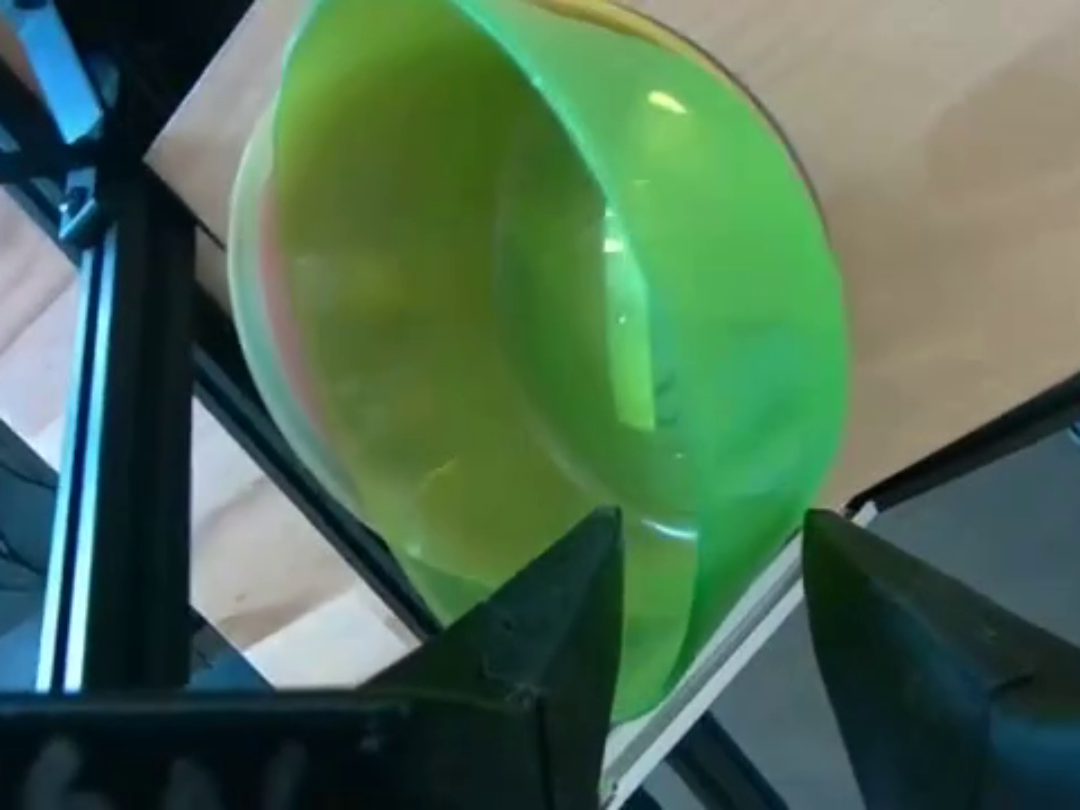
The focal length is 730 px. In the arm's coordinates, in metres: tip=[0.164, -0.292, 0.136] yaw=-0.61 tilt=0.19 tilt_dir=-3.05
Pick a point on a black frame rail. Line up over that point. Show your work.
Black frame rail: pixel (104, 338)
Going straight down, the gripper lands at: (739, 321)
Offset right in the image ≈ -0.156 m
Offset up in the image ≈ 0.002 m
Image right, in the arm's axes = (cos(yaw), sin(yaw)) = (cos(-0.61), sin(-0.61)) = (0.820, -0.573)
Image up, in the arm's axes = (-sin(yaw), cos(yaw)) = (0.573, 0.820)
Move = offset right × image right + offset up × image up = -0.156 × (0.820, -0.573) + 0.002 × (0.573, 0.820) = (-0.127, 0.091) m
New position = tip + move = (0.164, -0.292) + (-0.127, 0.091) = (0.037, -0.201) m
Length of the move = √((-0.127)² + 0.091²) = 0.156 m
Lined up already (within 0.02 m)? 0.156 ≥ 0.02, so no
